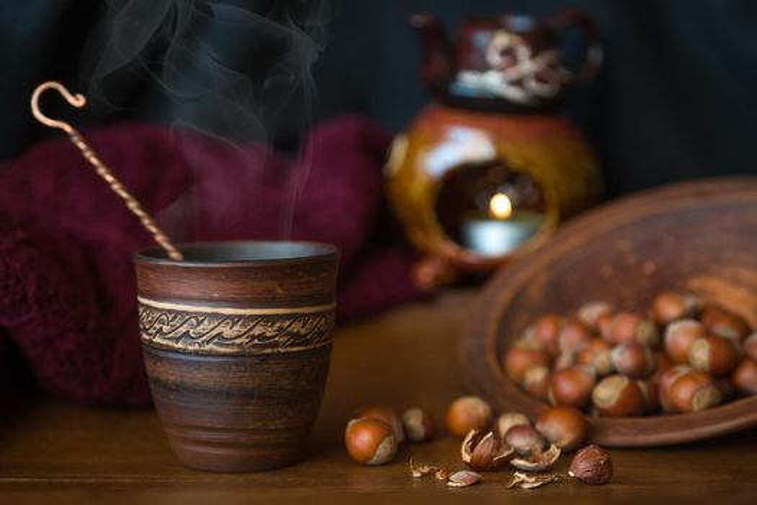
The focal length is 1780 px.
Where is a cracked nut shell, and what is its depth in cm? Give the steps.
Location: (485, 452)
Edge pixels: (460, 446), (511, 458)
Span in pixels = sqrt((511 - 460)**2 + (458 - 446)**2) = 52 px
True span ~ 1.8 cm
Depth = focal length * true span / span in pixels = 1780 * 1.8 / 52 = 61.6 cm
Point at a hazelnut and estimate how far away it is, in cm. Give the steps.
Location: (563, 427)
Edge pixels: (538, 417), (587, 436)
Span in pixels = sqrt((587 - 538)**2 + (436 - 417)**2) = 53 px
True span ~ 1.9 cm
Depth = focal length * true span / span in pixels = 1780 * 1.9 / 53 = 63.8 cm
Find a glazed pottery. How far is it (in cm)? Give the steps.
Location: (492, 145)
Edge pixels: (449, 280), (532, 18)
Span in pixels = sqrt((532 - 449)**2 + (280 - 18)**2) = 275 px
True span ~ 14.8 cm
Depth = focal length * true span / span in pixels = 1780 * 14.8 / 275 = 95.8 cm
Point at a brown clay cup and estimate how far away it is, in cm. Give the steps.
Location: (238, 348)
Edge pixels: (232, 469), (244, 244)
Span in pixels = sqrt((244 - 232)**2 + (469 - 244)**2) = 225 px
True span ~ 7.8 cm
Depth = focal length * true span / span in pixels = 1780 * 7.8 / 225 = 61.7 cm
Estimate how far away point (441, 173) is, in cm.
95.0
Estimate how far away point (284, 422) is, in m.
0.621
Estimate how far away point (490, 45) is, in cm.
93.7
